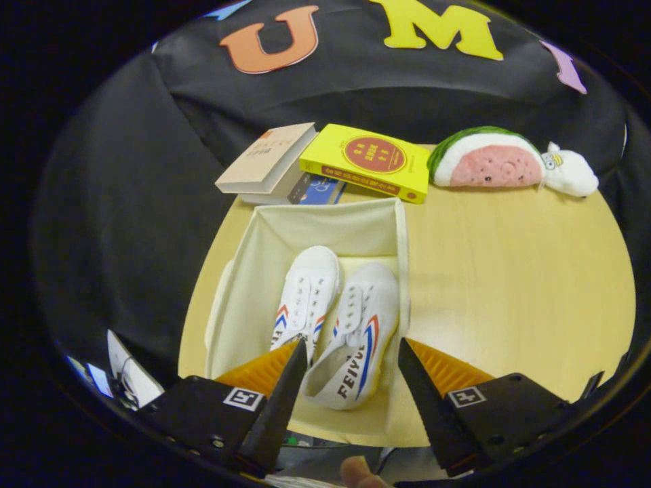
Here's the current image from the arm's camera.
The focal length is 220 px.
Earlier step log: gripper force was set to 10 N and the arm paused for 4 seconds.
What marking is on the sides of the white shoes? Red and blue stripes
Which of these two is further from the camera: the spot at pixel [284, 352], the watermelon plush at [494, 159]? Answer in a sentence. Checking the spot at pixel [284, 352] against the watermelon plush at [494, 159], the farther from the camera turns out to be the watermelon plush at [494, 159].
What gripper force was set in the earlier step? 10 N
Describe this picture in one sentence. A gripper reaches over a light wooden table holding an open bin with a pair of white shoes in it, with books and soft toys behind the bin.
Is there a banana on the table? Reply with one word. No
